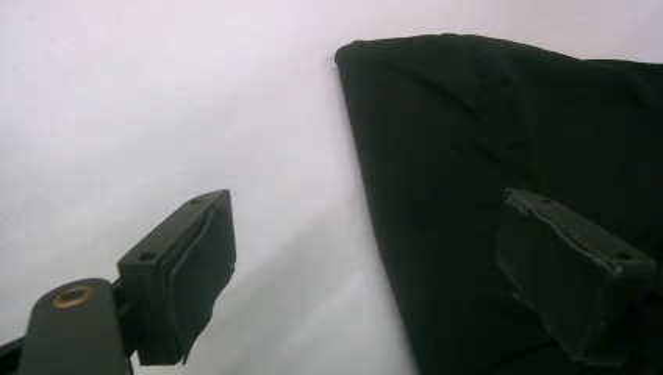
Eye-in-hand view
**Question:** Depth to the garment at pixel (487, 117), please.
**Answer:** 8 inches or so.

**Question:** is the point at (407, 47) further away than 20 inches from cam
**Answer:** no

**Question:** what's the real distance the point at (172, 296) to the garment at pixel (487, 117)
**Answer:** Around 7 inches.

